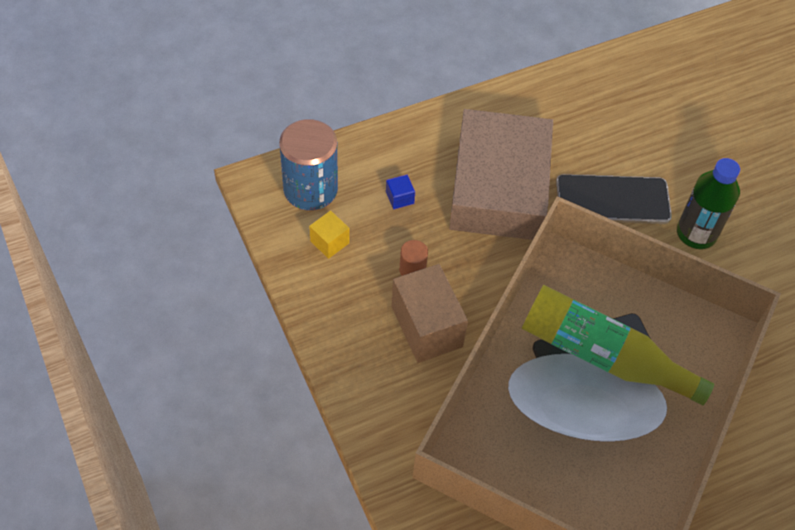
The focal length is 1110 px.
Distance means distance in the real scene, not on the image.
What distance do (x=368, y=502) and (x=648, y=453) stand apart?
1.114ft

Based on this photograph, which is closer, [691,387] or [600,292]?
[691,387]

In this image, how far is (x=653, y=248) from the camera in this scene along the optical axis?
141.2 centimetres

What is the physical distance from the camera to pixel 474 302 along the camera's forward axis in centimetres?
143.1

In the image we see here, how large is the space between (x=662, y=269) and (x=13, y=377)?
4.921ft

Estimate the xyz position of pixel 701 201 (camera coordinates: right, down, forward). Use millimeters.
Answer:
(386, -80, 1411)

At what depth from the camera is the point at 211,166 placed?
2.673 meters

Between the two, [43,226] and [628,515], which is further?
[43,226]

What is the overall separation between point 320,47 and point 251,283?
72.7 cm

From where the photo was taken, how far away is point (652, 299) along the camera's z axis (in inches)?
56.69

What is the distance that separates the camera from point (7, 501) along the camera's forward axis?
2219 millimetres

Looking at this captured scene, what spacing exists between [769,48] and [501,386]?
72.0cm

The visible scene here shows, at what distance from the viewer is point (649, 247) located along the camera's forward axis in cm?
141.3

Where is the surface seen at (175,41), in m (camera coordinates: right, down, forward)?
(-0.575, -0.577, 2.878)

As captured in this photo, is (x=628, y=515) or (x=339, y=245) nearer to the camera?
(x=628, y=515)

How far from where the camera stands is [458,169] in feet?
4.820

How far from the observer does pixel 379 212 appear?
4.921 ft

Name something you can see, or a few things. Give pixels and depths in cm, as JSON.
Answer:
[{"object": "cylinder", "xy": [412, 257], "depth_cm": 141.0}, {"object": "cube", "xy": [400, 191], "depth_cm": 148.1}]
